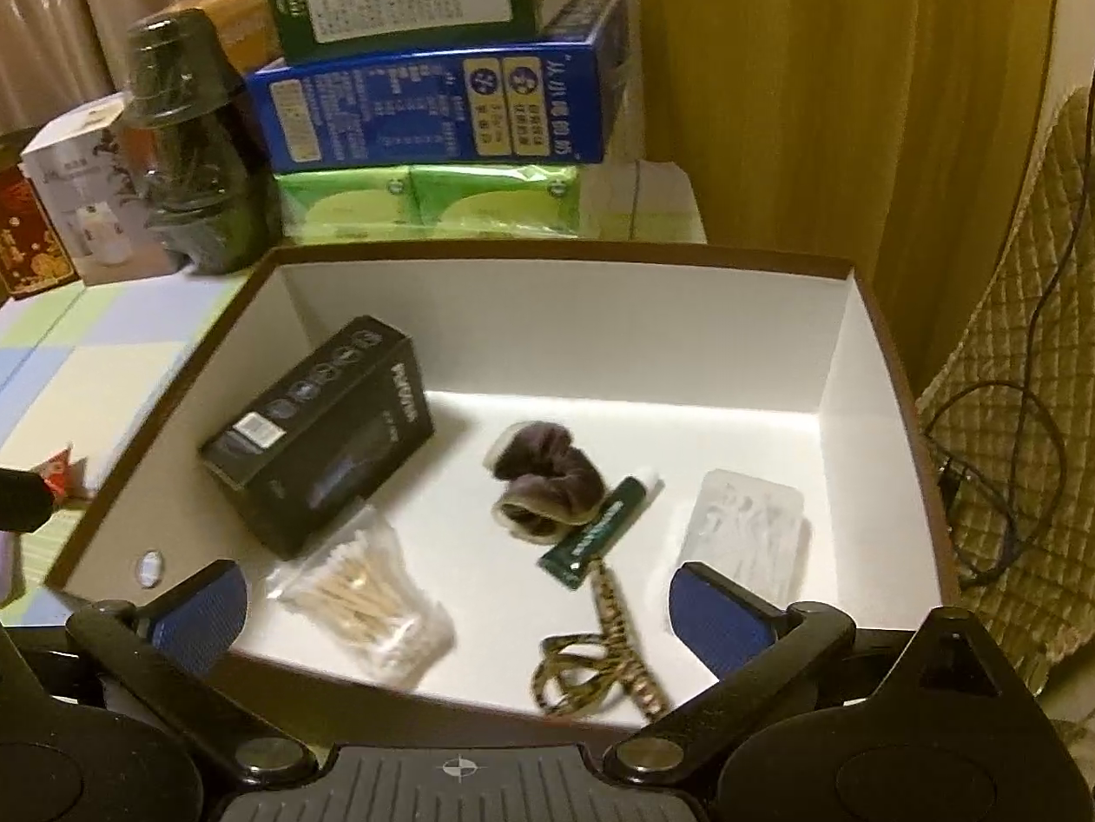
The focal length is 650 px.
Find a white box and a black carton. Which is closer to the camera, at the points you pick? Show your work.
White box: pixel (76, 169), depth ≈ 52.3 cm
Black carton: pixel (346, 415), depth ≈ 33.4 cm
Depths: 33.4 < 52.3
Closer: black carton
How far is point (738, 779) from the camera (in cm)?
5.1
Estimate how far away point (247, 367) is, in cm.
35.7
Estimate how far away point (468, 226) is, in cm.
48.0
